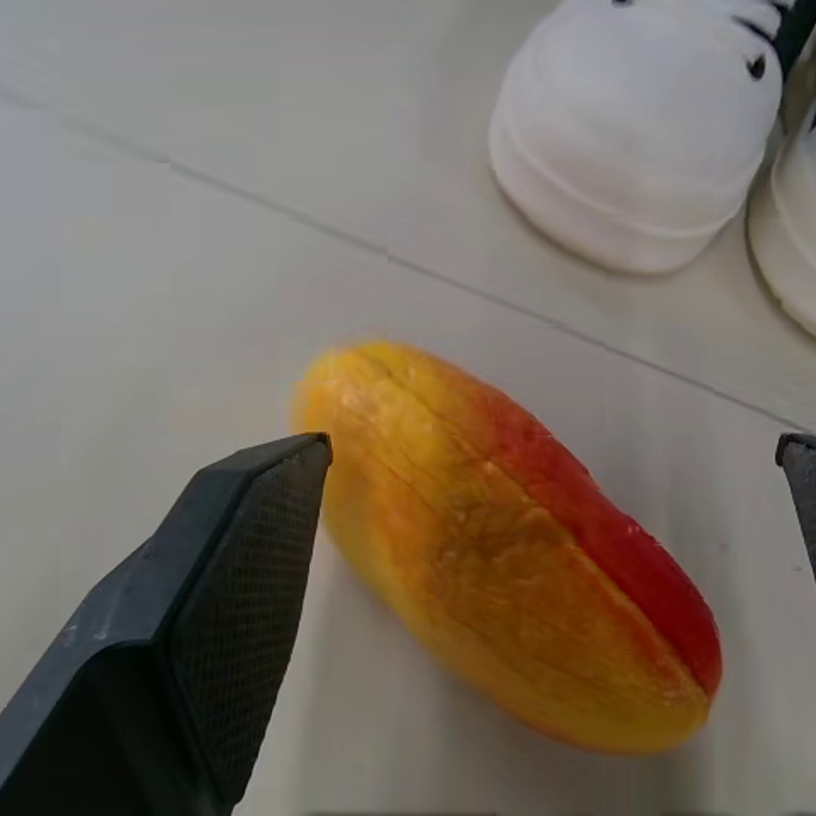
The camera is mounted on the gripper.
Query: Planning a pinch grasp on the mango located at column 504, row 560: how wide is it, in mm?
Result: 45 mm
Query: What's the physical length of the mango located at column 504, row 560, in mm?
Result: 102 mm
